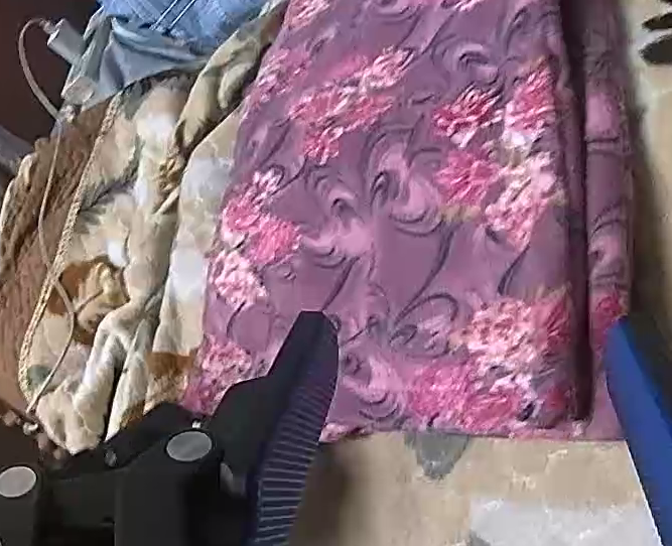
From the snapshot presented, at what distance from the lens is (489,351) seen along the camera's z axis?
176mm

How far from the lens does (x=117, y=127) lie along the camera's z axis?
648mm

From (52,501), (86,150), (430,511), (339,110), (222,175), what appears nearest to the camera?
(52,501)

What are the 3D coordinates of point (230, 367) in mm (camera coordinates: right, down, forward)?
(-49, 43, 279)

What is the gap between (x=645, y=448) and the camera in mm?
90

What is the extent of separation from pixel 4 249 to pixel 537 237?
0.68 metres

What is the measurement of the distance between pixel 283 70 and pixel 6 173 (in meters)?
0.65

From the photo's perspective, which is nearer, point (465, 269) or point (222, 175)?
point (465, 269)

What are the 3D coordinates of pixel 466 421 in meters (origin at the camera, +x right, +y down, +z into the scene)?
(0.036, 0.044, 0.175)

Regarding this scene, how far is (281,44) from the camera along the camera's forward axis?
348 mm

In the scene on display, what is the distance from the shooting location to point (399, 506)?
23.1cm

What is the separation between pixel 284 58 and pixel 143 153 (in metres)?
0.33

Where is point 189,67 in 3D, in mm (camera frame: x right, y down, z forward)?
(-168, -218, 651)

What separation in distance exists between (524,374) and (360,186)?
103 mm

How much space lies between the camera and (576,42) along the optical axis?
7.31 inches

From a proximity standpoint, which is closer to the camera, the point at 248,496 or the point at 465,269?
the point at 248,496

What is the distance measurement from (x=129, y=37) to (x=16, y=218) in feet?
0.88

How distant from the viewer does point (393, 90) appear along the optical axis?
23.8 cm

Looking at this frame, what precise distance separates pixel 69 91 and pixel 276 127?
0.61 metres

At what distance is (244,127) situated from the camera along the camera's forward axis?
1.050 feet

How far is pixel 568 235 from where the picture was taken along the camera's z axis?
6.44 inches

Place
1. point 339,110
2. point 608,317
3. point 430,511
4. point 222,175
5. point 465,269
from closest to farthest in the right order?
point 608,317 → point 465,269 → point 430,511 → point 339,110 → point 222,175

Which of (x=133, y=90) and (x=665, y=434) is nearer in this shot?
(x=665, y=434)
